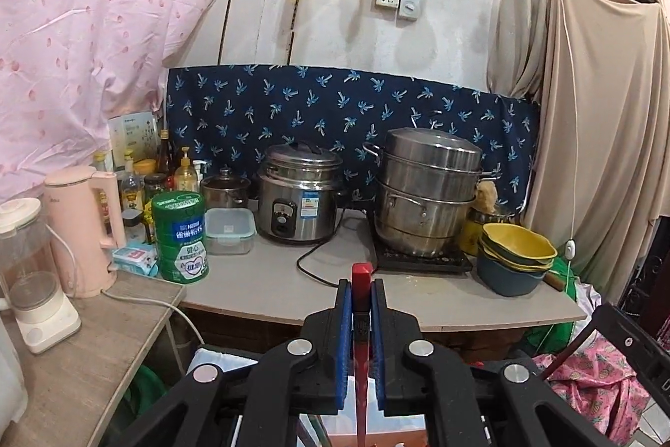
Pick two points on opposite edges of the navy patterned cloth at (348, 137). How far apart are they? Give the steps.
True size ~ 38.6 cm
Edge pixels: (344, 178), (357, 71)
Apparent size = sqrt((357 - 344)**2 + (178 - 71)**2) = 108 px
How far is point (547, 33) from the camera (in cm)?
88.7
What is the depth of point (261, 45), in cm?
101.6
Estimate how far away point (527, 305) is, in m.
0.72
